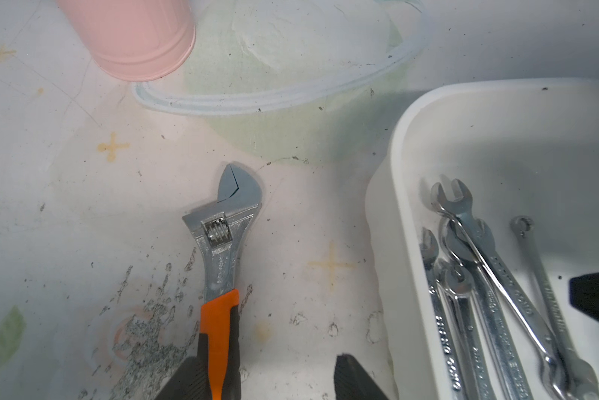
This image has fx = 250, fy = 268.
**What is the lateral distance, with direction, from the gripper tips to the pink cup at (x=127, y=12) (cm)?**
From here, 9.2 cm left.

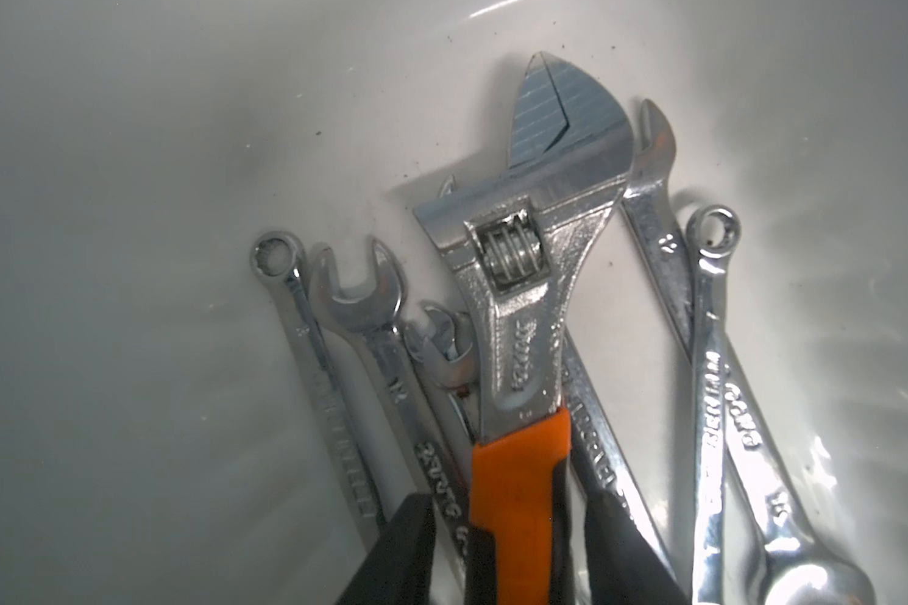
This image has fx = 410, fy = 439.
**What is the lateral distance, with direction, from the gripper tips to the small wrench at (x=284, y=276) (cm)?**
From here, 6.3 cm left.

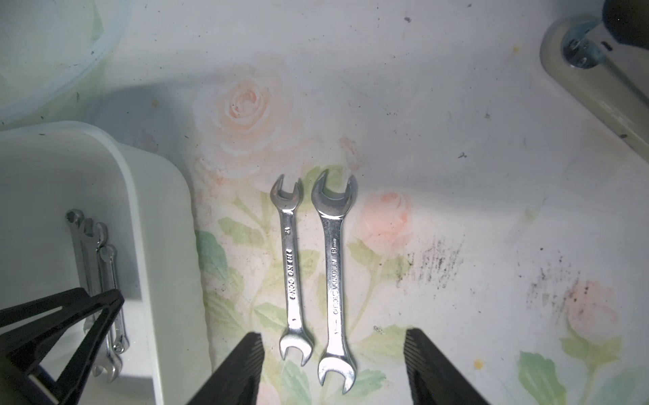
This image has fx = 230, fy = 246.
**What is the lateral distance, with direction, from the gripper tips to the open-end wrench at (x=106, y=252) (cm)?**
From here, 21.8 cm left.

